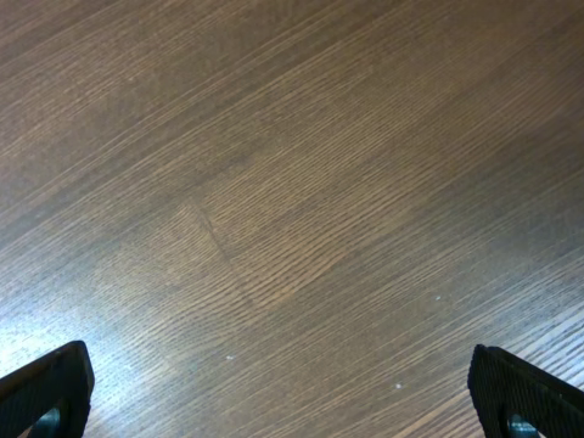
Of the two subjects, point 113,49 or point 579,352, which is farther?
point 113,49

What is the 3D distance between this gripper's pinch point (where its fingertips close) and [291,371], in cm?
19.7

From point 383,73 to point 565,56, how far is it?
13.3 cm

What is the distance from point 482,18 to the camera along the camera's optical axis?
29.4 centimetres

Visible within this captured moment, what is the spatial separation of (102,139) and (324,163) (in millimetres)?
172

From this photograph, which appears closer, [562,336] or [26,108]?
[562,336]

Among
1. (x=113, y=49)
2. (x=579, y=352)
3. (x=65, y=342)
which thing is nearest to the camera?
(x=579, y=352)

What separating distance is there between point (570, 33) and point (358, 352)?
0.280m

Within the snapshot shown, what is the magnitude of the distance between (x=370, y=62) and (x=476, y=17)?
0.087m

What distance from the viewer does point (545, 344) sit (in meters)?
0.269

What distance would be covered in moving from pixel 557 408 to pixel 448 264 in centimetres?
22.2

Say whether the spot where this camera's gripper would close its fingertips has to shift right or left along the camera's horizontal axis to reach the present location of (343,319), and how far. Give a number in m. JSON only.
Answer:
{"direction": "right", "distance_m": 0.037}

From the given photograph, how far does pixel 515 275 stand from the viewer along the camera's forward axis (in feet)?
0.900

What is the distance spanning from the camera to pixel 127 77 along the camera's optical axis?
0.307 metres

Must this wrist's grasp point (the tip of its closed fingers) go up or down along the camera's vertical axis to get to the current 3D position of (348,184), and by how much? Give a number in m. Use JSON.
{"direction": "up", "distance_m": 0.060}

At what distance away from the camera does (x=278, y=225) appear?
0.946 feet

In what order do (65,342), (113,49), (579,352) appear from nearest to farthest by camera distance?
(579,352), (65,342), (113,49)

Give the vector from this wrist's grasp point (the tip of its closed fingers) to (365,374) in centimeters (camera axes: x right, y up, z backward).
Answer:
(5.2, -7.4, -18.0)

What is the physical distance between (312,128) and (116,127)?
5.95 inches

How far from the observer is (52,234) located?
298mm

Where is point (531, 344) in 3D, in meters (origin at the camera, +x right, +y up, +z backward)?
(0.164, -0.086, -0.269)

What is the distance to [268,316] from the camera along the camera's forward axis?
0.927ft

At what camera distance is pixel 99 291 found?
0.957 ft

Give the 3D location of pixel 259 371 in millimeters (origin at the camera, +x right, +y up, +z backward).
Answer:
(-23, -108, -279)

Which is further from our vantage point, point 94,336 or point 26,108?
point 26,108

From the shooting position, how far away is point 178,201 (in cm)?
29.5

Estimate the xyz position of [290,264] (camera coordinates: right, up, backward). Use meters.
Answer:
(-0.001, -0.033, -0.285)
